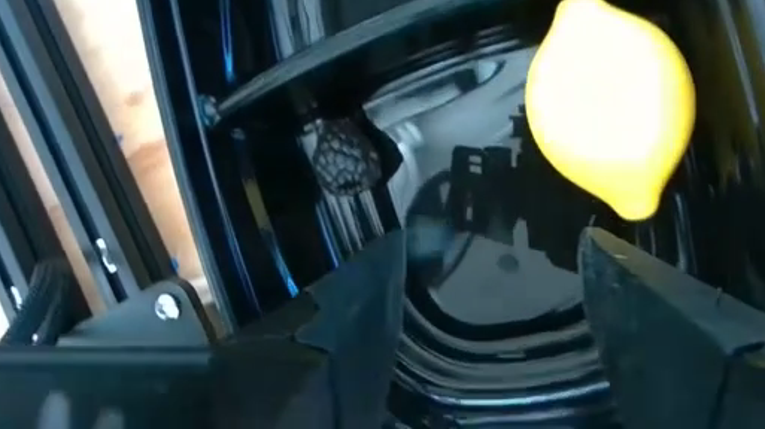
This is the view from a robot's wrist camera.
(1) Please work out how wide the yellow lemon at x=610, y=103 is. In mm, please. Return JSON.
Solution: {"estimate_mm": 43}
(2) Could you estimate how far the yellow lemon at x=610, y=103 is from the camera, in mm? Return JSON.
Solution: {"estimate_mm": 117}
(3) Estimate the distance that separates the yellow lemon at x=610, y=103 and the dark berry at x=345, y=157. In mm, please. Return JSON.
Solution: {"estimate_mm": 88}
